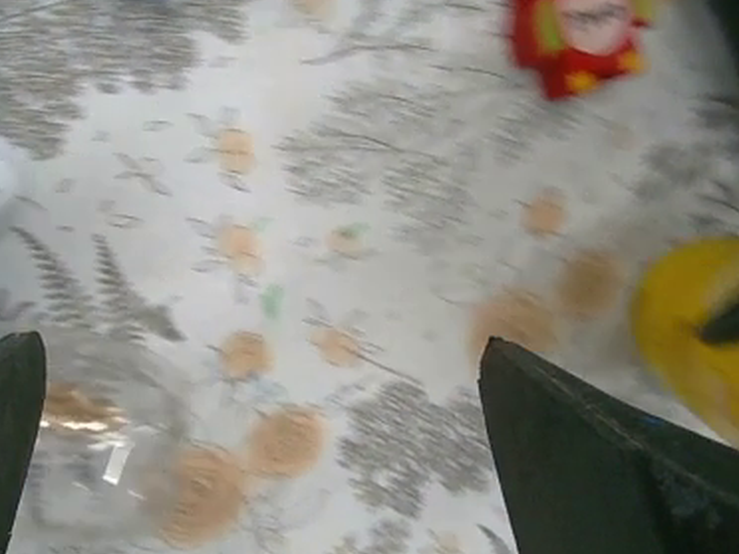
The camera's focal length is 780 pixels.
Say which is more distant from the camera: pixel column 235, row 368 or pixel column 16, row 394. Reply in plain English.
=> pixel column 235, row 368
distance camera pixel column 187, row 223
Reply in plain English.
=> Estimated at 27.8 centimetres.
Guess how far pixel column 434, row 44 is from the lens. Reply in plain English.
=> 30.6 centimetres from the camera.
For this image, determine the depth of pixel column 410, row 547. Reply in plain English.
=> It's roughly 33.5 centimetres from the lens.
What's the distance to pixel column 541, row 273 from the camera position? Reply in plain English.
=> Approximately 34.0 centimetres.
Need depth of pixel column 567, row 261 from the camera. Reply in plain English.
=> Around 34.4 centimetres.
